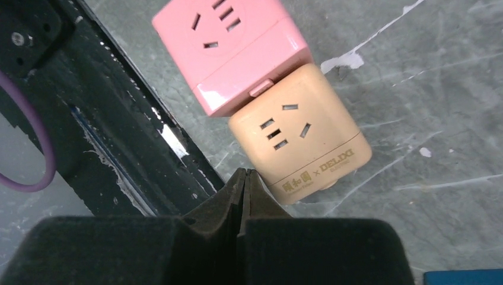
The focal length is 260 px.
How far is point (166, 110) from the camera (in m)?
0.206
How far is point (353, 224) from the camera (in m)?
0.033
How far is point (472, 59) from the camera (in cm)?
15.6
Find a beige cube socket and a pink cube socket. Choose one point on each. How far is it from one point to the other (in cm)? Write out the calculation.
Beige cube socket: at (296, 130), depth ≈ 12.7 cm
Pink cube socket: at (235, 41), depth ≈ 11.9 cm
Gap in the image plane ≈ 5.0 cm
Depth gap = 12.7 - 11.9 = 0.8 cm
Total distance = √(gap in the image plane² + depth gap²) = √(5.0² + 0.8²) = 5.1 cm
